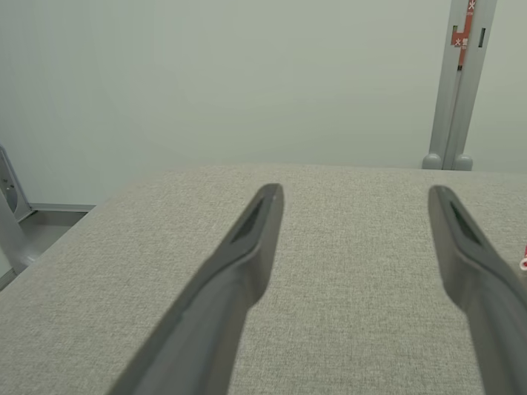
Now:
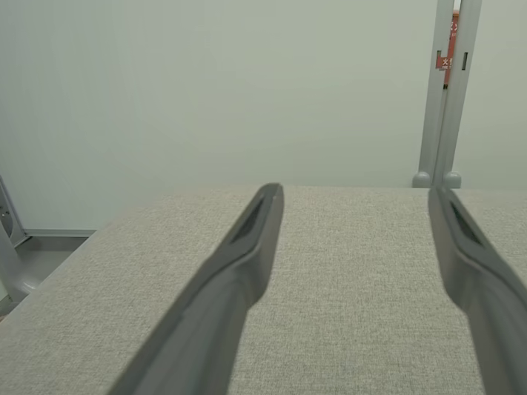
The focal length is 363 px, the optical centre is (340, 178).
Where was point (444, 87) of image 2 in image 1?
[458, 68]
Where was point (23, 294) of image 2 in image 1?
[23, 269]
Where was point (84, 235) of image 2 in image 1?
[86, 210]
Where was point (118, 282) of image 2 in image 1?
[115, 260]
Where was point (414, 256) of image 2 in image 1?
[426, 240]
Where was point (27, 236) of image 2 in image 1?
[32, 210]
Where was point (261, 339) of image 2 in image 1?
[262, 324]
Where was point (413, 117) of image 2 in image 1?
[426, 96]
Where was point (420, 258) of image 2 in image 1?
[433, 242]
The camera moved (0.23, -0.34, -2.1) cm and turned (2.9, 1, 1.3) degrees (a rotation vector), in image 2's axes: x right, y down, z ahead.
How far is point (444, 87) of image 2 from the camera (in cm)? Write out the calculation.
In image 1: (458, 68)
Lens distortion: small
With the camera's turn undone = (458, 68) rotated by (-2.9, -1, -1.3) degrees = (447, 86)
Parallax in x = 447 − 444 = 3 px, too small to triangulate
Depth ≈ 74.1 cm
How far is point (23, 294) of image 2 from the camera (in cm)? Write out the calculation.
In image 1: (23, 269)
Lens distortion: too large to triangulate
Depth ≈ 66.4 cm
